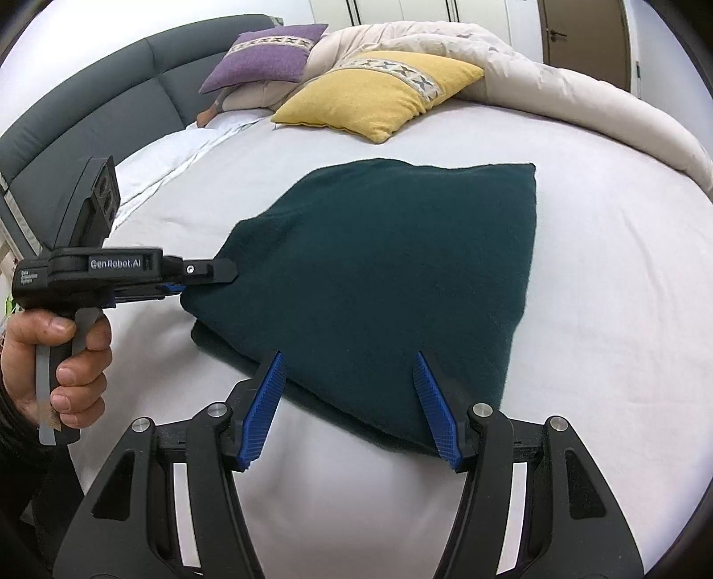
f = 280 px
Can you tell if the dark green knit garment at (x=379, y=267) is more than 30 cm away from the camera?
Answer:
No.
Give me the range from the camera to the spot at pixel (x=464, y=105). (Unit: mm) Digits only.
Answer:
494
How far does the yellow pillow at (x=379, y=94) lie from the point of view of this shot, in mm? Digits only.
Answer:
435
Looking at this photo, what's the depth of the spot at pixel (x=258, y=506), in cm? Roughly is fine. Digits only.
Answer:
11
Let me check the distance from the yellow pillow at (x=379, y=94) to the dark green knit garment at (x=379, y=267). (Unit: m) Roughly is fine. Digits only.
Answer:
0.45
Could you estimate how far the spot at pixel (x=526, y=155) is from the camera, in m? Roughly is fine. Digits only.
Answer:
0.30
